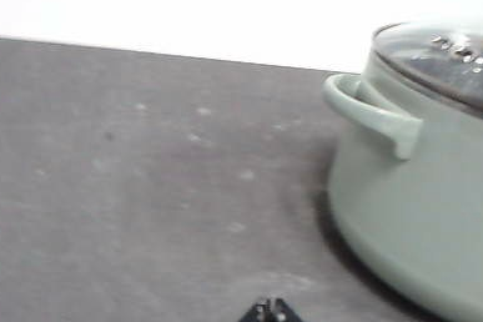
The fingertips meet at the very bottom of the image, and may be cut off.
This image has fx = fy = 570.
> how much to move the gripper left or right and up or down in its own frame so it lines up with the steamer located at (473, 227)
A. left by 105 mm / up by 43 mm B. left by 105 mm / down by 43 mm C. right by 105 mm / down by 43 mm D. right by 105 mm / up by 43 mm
C
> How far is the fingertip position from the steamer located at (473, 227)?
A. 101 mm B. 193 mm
B
